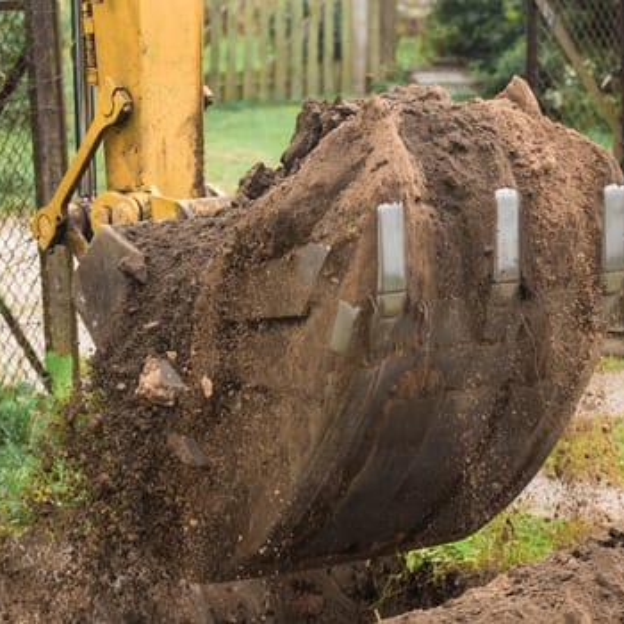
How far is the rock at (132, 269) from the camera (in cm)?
983.6
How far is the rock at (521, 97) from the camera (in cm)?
977.3
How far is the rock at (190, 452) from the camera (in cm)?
958.6
